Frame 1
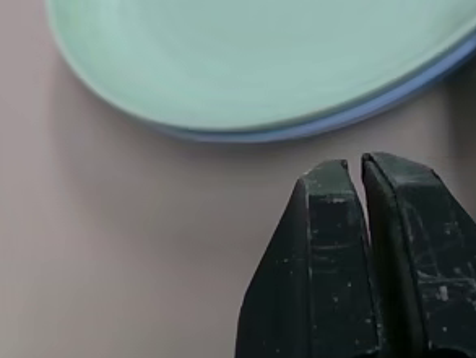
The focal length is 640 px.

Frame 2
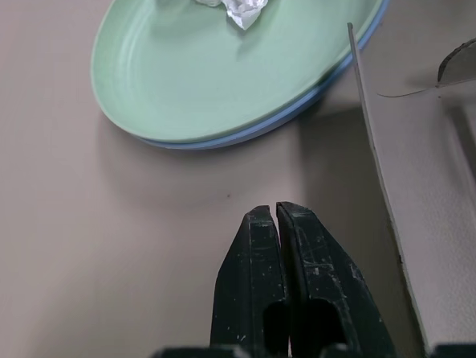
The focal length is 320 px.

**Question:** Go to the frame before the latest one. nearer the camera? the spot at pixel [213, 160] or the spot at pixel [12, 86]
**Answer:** The spot at pixel [213, 160].

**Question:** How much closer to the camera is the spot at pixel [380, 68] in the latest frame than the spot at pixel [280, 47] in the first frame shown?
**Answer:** 0.048 metres.

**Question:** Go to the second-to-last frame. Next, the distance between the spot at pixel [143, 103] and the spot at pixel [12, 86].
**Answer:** Roughly 0.087 metres.

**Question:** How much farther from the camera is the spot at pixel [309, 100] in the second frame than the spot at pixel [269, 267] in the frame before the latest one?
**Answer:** 0.071 metres.

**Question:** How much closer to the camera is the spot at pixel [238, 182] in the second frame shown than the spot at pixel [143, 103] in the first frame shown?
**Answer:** 0.040 metres.

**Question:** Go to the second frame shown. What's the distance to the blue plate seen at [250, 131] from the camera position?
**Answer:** Roughly 0.153 metres.

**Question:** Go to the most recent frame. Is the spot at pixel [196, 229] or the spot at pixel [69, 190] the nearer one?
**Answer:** The spot at pixel [196, 229].

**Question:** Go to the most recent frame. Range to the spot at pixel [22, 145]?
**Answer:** Roughly 0.256 metres.

